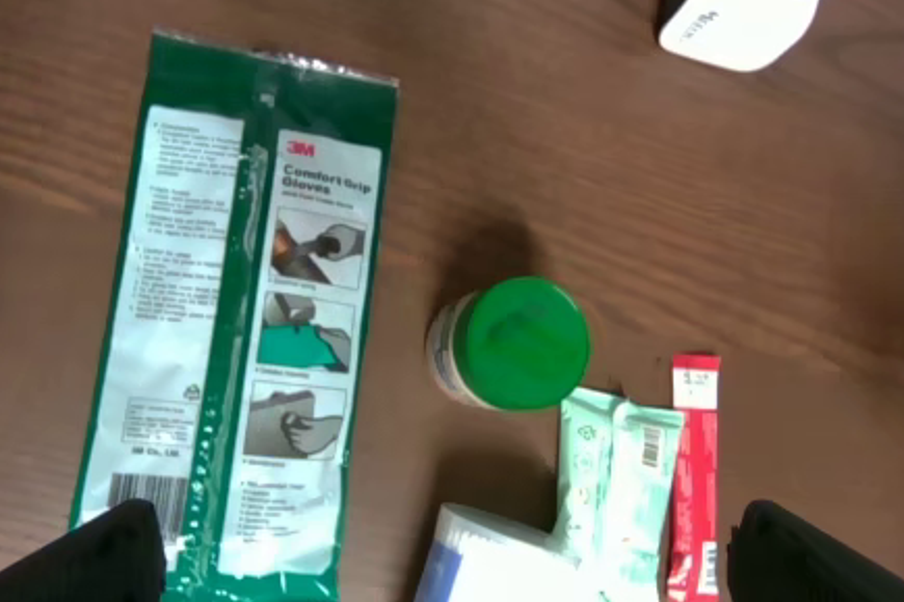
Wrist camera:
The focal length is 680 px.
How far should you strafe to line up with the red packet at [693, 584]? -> Right: 0.15 m
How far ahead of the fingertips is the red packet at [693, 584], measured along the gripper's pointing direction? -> 0.23 m
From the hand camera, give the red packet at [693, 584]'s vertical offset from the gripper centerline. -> Down: 0.27 m
